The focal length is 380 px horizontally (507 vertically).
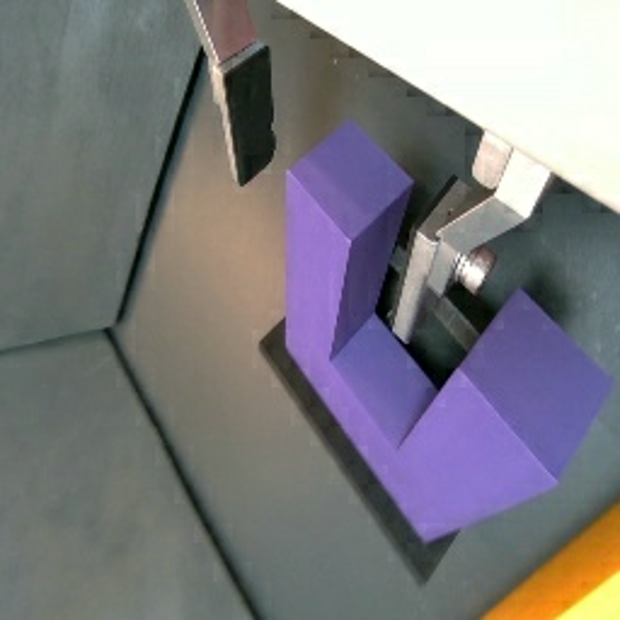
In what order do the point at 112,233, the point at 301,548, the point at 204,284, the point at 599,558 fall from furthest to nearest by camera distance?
1. the point at 112,233
2. the point at 204,284
3. the point at 301,548
4. the point at 599,558

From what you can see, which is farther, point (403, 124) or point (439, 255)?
point (403, 124)

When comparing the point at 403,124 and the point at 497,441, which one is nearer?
the point at 497,441

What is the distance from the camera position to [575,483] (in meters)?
0.17

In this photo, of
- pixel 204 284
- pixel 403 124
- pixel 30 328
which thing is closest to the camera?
pixel 403 124

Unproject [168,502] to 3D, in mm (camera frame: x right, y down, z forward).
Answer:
(-109, 117, 305)

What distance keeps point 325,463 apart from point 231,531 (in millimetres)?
104

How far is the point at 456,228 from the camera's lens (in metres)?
0.11

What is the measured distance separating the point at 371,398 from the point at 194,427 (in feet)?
0.62

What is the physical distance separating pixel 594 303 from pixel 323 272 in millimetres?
117

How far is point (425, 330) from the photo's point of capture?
0.19 m

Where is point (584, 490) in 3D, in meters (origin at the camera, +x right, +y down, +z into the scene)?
(0.123, 0.059, 0.164)

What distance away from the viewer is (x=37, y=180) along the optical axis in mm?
286

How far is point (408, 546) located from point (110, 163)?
279 mm

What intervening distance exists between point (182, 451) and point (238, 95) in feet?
0.79

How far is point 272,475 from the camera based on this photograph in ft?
0.86

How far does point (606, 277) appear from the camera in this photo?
0.15m

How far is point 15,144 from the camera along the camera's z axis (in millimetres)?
274

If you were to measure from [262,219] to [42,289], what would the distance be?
214 millimetres

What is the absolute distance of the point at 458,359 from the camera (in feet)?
0.60

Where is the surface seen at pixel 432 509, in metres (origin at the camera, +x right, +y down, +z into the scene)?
(0.052, 0.060, 0.151)

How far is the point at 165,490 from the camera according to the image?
1.010 ft

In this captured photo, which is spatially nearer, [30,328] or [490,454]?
[490,454]
